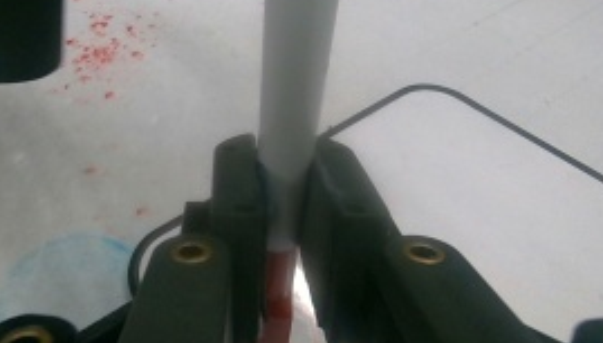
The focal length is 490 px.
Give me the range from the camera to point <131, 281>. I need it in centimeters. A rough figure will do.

~14cm

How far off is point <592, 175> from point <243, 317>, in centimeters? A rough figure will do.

~17cm

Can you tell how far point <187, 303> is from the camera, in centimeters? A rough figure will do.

~6cm

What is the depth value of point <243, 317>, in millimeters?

~77mm

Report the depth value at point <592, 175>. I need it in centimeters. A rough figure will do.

~19cm

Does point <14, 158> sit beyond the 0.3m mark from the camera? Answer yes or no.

no

